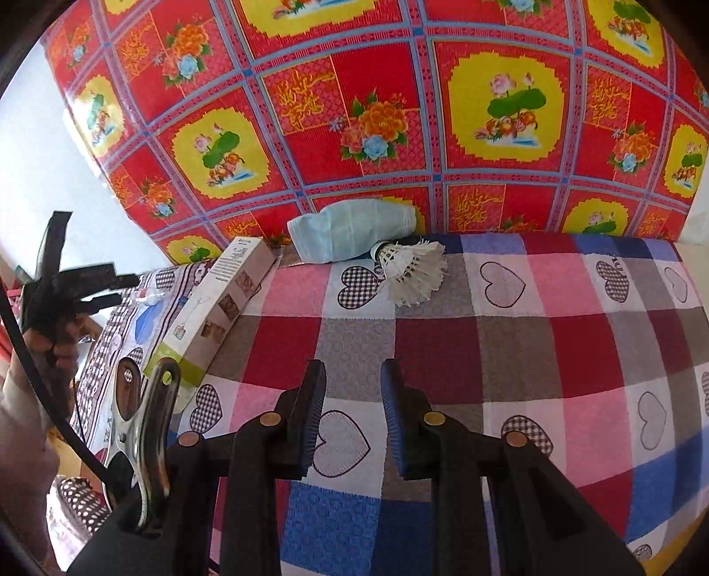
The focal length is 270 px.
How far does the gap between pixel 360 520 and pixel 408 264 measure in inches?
8.16

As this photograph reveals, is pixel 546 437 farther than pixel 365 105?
No

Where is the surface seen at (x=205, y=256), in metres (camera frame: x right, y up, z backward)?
(-0.238, 0.064, -0.384)

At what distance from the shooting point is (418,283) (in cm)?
24.4

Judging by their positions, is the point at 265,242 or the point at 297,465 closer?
the point at 297,465

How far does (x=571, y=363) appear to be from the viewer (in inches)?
6.84

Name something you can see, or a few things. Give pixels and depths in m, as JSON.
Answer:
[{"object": "white shuttlecock", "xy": [412, 270], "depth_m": 0.237}, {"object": "long white carton", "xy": [221, 306], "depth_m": 0.272}, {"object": "red floral cloth", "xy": [398, 111], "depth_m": 0.193}, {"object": "light blue face mask", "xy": [355, 230], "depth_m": 0.259}]

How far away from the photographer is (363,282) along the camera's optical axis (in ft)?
0.925

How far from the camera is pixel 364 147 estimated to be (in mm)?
227

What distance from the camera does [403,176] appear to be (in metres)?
0.248

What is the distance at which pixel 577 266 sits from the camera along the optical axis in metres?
0.222

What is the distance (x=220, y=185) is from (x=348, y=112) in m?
0.171

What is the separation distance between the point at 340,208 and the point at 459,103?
0.494 feet

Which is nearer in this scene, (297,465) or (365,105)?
(297,465)

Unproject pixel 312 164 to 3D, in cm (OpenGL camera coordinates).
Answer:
(-4.2, 13.2, -24.7)

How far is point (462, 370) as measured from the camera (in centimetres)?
20.3

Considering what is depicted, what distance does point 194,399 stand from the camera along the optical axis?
244mm

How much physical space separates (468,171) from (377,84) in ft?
0.394
